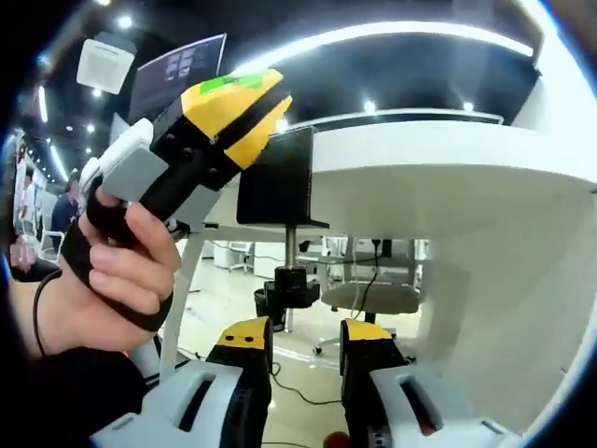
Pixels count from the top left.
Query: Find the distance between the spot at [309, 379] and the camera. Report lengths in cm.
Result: Depth: 75.6 cm.
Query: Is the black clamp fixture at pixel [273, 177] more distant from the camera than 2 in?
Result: Yes
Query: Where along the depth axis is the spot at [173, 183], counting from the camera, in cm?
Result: I'd say 8.2 cm.
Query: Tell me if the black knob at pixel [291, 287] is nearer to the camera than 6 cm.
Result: No
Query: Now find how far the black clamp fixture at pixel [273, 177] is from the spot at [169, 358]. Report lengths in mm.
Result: I'd say 815 mm.
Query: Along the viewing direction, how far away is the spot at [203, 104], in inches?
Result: Roughly 2.4 in from the viewpoint.
